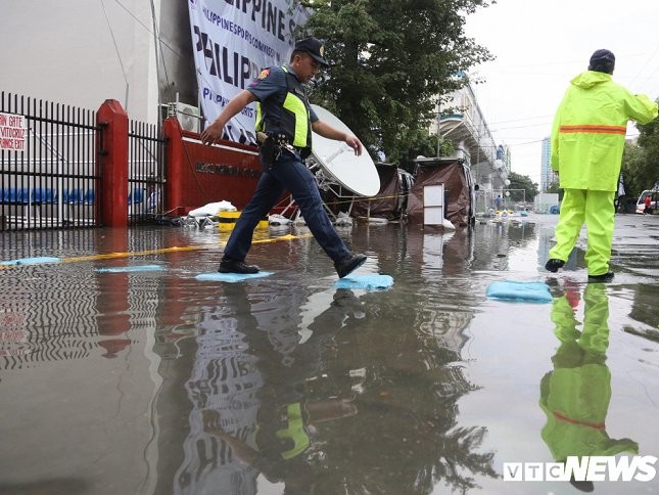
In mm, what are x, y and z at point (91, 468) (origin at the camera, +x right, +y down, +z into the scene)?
(-584, 543, 1391)

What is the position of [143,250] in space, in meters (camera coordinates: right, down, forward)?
(-2.13, 0.03, 6.51)

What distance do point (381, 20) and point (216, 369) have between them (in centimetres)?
1552

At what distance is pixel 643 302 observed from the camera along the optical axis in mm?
3669

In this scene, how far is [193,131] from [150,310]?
12.4 metres

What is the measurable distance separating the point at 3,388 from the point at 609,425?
1942 mm

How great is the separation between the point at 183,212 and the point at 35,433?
453 inches

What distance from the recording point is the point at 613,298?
379 cm

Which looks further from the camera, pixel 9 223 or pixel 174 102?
pixel 174 102

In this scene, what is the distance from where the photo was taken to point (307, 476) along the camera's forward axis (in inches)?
54.8

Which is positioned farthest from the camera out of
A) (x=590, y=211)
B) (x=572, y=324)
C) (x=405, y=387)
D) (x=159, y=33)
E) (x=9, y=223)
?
(x=159, y=33)

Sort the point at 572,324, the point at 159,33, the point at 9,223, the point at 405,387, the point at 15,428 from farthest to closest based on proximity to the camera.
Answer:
the point at 159,33 → the point at 9,223 → the point at 572,324 → the point at 405,387 → the point at 15,428

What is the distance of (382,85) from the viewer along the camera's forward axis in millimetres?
16136

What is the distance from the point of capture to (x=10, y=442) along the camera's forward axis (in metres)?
1.52

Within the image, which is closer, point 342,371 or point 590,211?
point 342,371

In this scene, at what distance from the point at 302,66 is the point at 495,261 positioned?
317 cm

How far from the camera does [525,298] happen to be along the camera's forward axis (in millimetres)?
3642

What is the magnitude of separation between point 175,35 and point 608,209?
13295 millimetres

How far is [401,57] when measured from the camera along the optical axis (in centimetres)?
1627

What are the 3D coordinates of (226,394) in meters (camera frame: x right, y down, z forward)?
(-0.34, 0.49, 1.89)

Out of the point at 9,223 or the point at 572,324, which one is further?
the point at 9,223

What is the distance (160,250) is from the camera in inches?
256

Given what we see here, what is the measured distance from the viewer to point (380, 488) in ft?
4.42
